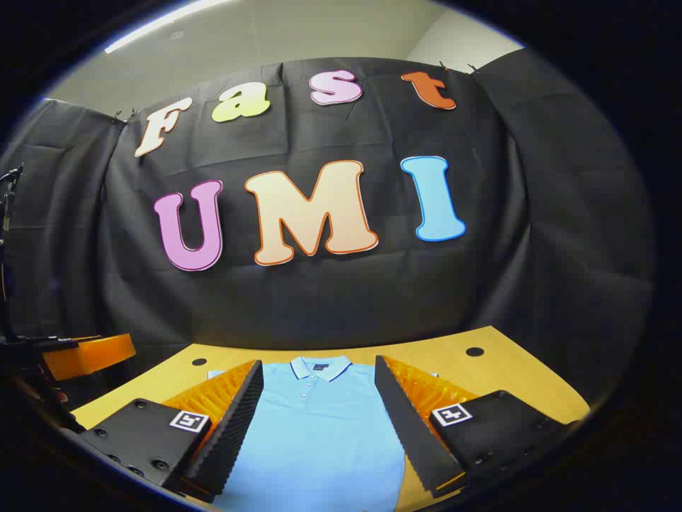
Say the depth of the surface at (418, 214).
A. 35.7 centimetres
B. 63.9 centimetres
B. 63.9 centimetres
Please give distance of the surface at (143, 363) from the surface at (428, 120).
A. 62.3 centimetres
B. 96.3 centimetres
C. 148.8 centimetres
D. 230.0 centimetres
C. 148.8 centimetres
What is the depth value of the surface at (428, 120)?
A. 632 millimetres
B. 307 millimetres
A. 632 millimetres
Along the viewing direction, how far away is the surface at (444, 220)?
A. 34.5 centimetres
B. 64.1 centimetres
B. 64.1 centimetres
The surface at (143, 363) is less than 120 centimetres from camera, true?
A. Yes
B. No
A. Yes
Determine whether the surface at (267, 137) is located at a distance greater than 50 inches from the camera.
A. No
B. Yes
A. No
